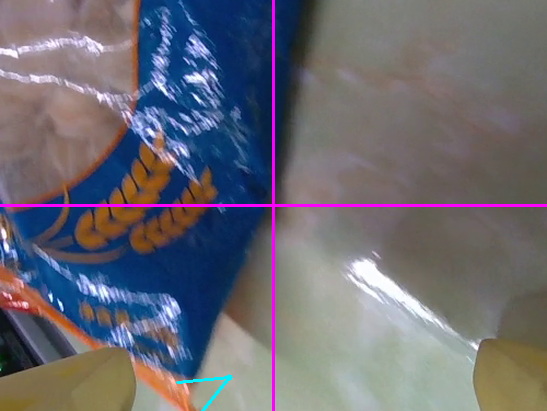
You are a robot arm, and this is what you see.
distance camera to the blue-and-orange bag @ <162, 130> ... 12.0 cm
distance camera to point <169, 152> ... 12.2 cm
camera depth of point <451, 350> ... 10.4 cm
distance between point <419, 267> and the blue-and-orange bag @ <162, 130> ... 7.8 cm
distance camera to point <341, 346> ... 12.7 cm
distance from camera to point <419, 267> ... 10.7 cm
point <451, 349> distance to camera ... 10.4 cm
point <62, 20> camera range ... 12.0 cm
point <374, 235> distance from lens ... 11.5 cm
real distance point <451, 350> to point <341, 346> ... 3.4 cm
